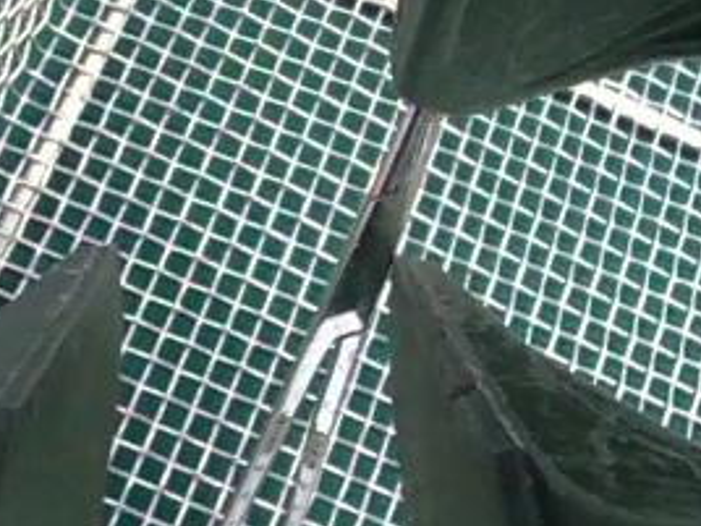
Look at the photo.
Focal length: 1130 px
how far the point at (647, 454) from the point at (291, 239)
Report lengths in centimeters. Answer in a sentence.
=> The vector from the point at (647, 454) to the point at (291, 239) has a length of 14.0 cm.
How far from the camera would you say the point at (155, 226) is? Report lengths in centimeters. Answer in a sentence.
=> In this image, the depth of the point at (155, 226) is roughly 21.2 cm.
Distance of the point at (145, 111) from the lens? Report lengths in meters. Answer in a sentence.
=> In camera coordinates, the point at (145, 111) has a depth of 0.217 m.
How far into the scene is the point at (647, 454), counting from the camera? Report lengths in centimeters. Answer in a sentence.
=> From the viewpoint of this photo, the point at (647, 454) is 8.0 cm away.
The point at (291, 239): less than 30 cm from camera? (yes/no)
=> Yes.
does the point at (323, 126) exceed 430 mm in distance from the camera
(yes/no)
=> No.
